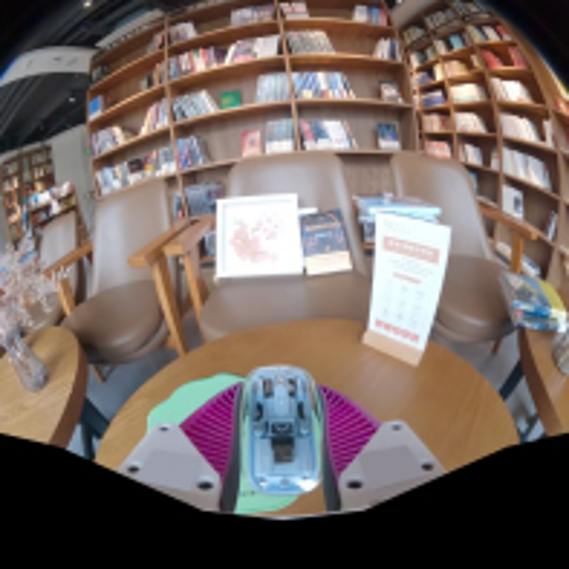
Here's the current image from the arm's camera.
[request] What's the distance between the spot at (371,148) and the spot at (261,90)? I need it in m.
[reply] 0.98 meters
[request] What's the distance between the spot at (319,99) and the spot at (388,125)? I need it in m.
[reply] 0.57 meters
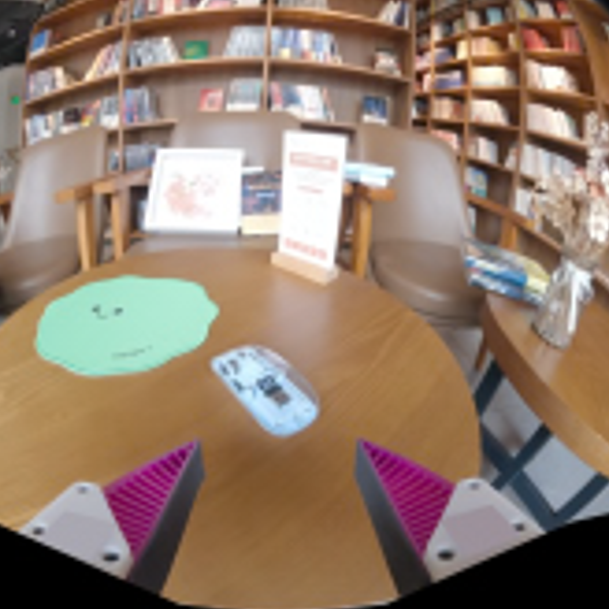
[request] What's the distance between the spot at (157,116) and the spot at (146,161)? I need it in m.
[reply] 0.35 meters
[request] What's the distance between the spot at (284,588) and the spot at (131,410)? I need it in m.
[reply] 0.20 meters
